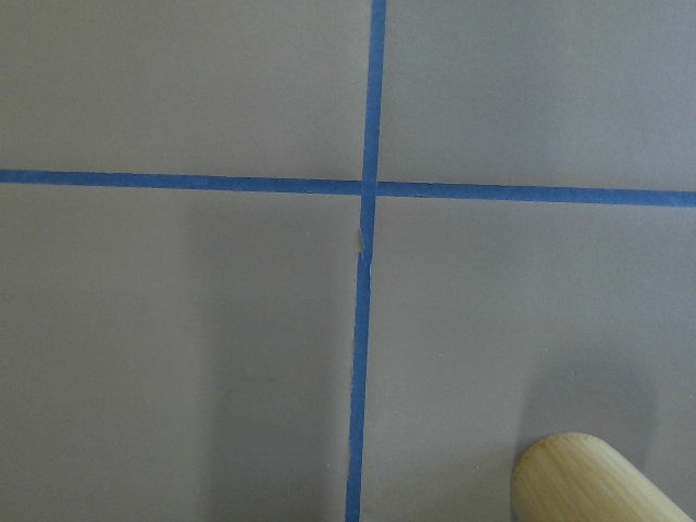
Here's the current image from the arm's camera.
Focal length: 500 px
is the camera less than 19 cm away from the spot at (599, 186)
no
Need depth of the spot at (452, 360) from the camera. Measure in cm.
In camera coordinates, the spot at (452, 360) has a depth of 34.7 cm.
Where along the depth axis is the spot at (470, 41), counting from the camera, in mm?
The range from the camera to the spot at (470, 41) is 343 mm.
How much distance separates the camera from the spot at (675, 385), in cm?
The spot at (675, 385) appears at a camera distance of 33.5 cm.
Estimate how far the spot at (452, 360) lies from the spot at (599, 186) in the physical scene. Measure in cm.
distance from the spot at (599, 186) to the spot at (452, 360) is roughly 15.4 cm
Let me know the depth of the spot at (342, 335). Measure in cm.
From the lens, the spot at (342, 335) is about 35.4 cm away.
